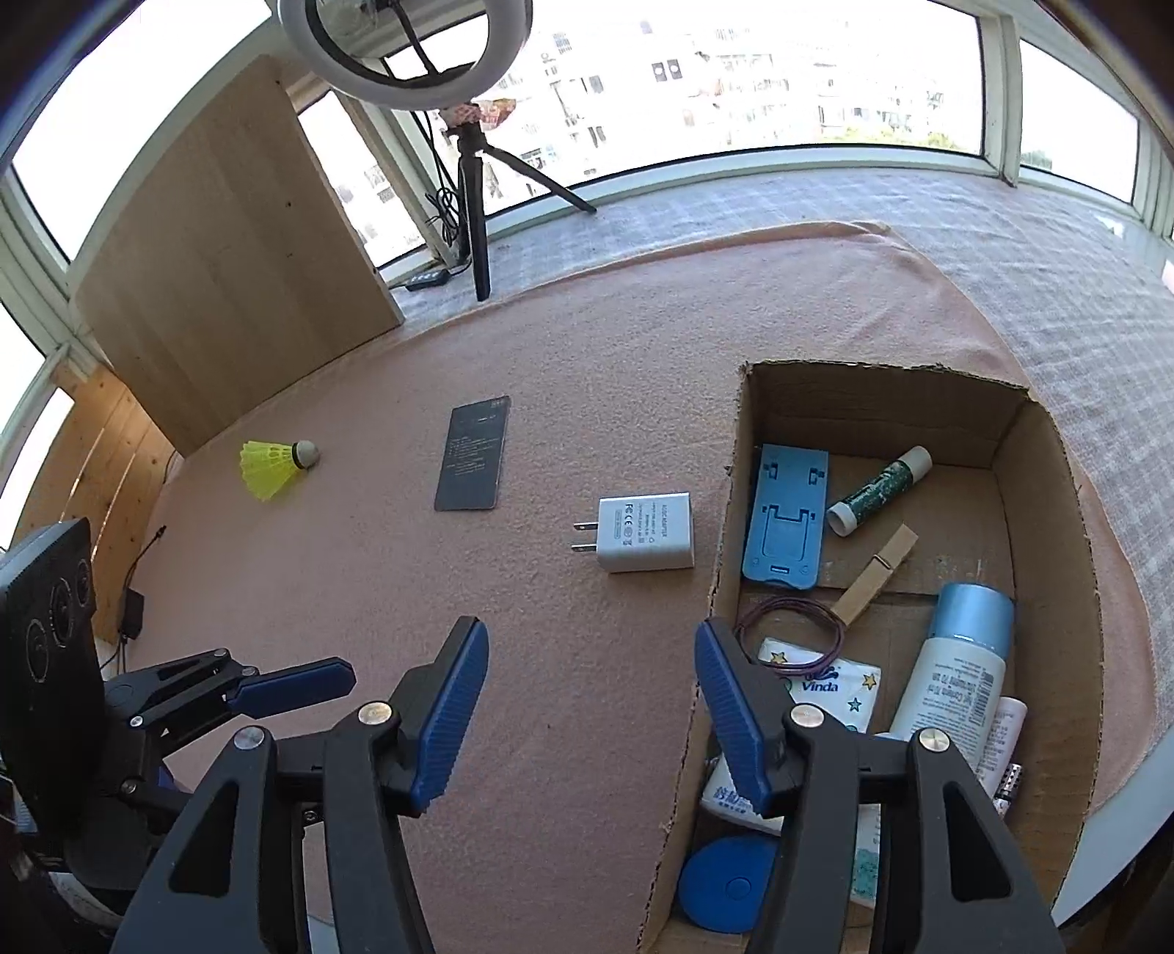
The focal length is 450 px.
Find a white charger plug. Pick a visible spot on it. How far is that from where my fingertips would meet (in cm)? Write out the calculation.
Where the fingertips would meet: at (592, 634), depth ≈ 12.9 cm
White charger plug: at (637, 531), depth ≈ 22.0 cm
Forward = object depth − fingertip depth = 22.0 − 12.9 = 9.1 cm
Right of the fingertips ≈ 2.3 cm
Down from the fingertips ≈ -2.6 cm
Straight-line distance = √(forward² + right² + down²) = √(9.1² + 2.3² + (-2.6)²) = 9.7 cm
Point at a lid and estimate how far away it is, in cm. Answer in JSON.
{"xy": [723, 879], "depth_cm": 13.0}
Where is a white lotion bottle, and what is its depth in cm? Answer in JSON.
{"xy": [955, 684], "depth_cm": 12.6}
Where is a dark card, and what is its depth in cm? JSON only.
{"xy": [470, 468], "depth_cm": 30.7}
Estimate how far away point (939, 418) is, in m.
0.18
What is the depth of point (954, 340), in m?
0.23
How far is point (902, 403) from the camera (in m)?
0.18
